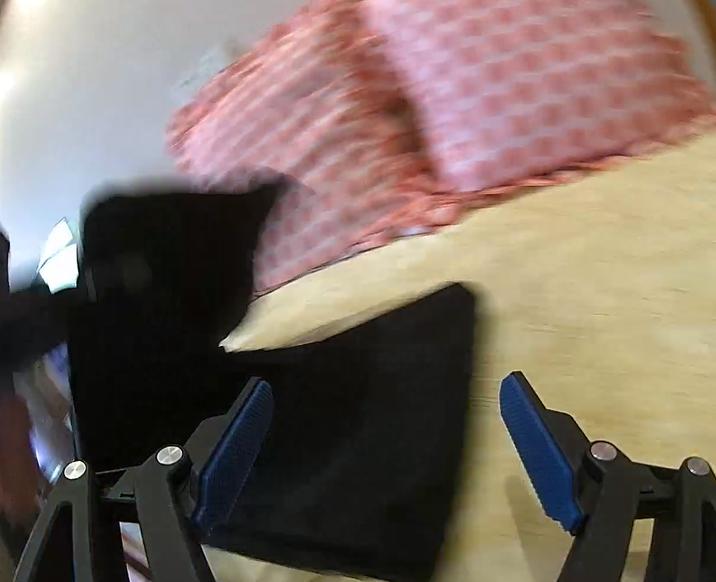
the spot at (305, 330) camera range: 41.0 cm
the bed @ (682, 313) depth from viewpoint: 13.6 cm
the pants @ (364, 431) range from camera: 21.1 cm
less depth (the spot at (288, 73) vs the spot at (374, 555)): the spot at (374, 555)
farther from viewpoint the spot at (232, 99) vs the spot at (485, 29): the spot at (232, 99)
